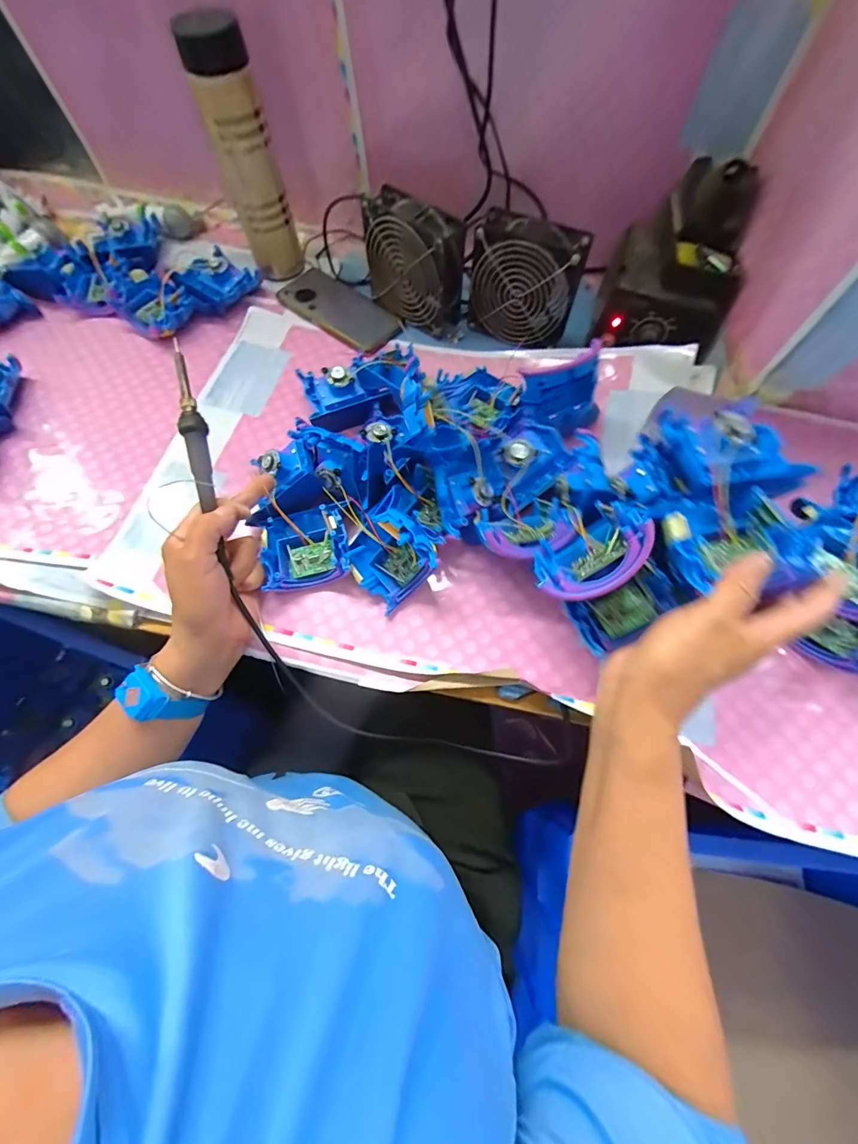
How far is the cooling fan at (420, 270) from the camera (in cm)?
50.0
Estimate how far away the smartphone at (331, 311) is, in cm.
54.7
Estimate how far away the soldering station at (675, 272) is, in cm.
45.5
